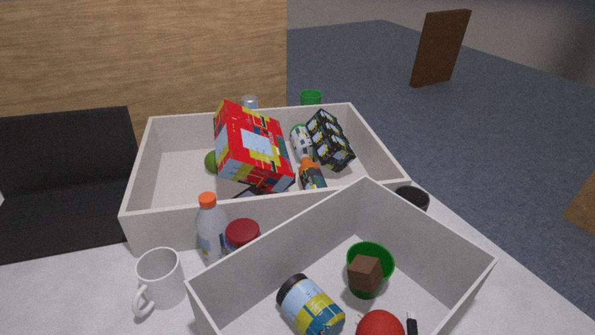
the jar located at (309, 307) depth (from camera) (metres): 0.513
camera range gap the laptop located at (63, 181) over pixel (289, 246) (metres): 0.235
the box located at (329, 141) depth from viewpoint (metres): 0.828
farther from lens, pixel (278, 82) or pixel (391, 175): pixel (278, 82)
